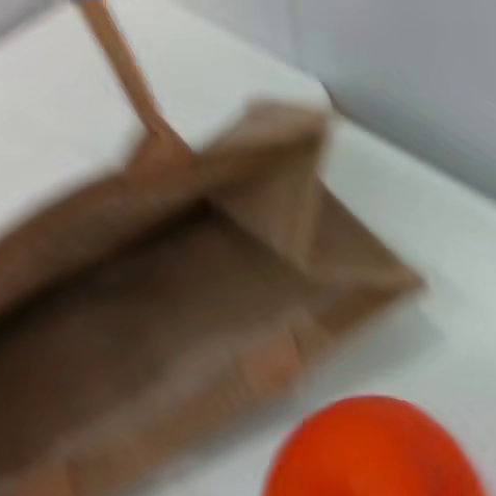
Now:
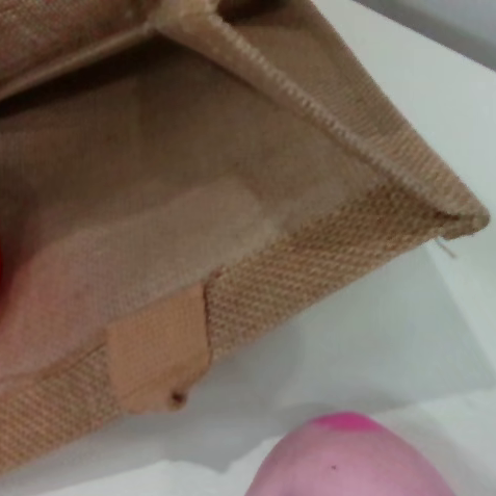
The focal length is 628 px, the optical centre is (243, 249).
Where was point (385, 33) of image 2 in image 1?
[449, 191]
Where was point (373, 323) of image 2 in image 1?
[453, 410]
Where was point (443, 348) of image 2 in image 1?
out of view
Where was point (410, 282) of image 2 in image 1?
[476, 381]
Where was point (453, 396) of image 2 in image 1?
out of view
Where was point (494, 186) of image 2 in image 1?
out of view
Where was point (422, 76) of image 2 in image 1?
[478, 225]
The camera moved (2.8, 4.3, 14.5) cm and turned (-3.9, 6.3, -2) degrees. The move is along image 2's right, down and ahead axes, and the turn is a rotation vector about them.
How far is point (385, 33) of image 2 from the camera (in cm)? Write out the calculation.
In image 1: (449, 191)
Lens distortion: small
Corrected for the turn = (449, 191) rotated by (3.9, -6.3, 2) degrees = (379, 156)
Shift in y = 156 - 33 = 123 px
Pixels from centre = 156 - 249 = -93 px
Depth = (focal length × move down - pixels from centre × move ahead) / shift = (628 × 4.3 - (-93) × 14.5) / 123 = (2700.4 - (-1348.5)) / 123 = 4048.9 / 123 = 32.9 cm
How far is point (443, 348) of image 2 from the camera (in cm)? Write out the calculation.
In image 1: out of view, so can't triangulate
Estimated depth ≈ 23.0 cm
